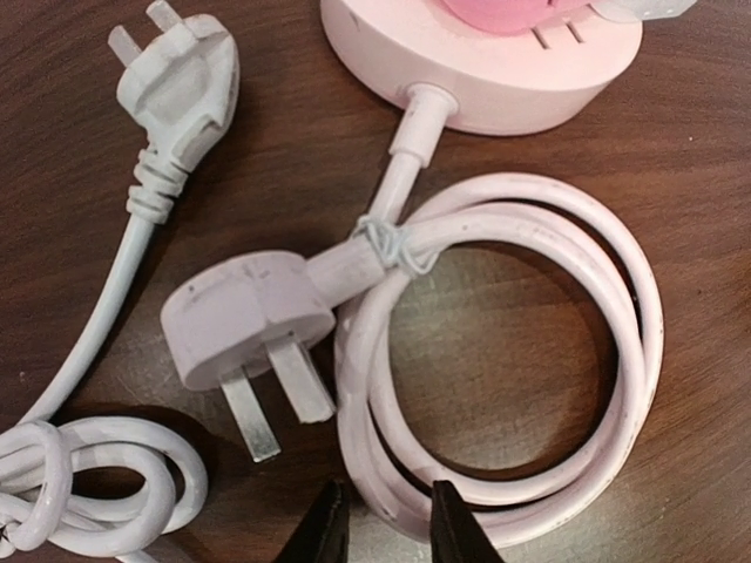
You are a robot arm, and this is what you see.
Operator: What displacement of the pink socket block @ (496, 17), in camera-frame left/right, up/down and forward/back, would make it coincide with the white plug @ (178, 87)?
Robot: 3.0 inches left, 0.5 inches down, 0.3 inches forward.
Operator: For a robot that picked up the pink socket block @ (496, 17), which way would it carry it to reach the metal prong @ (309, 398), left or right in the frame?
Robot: Left.
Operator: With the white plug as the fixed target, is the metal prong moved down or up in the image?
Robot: Up.
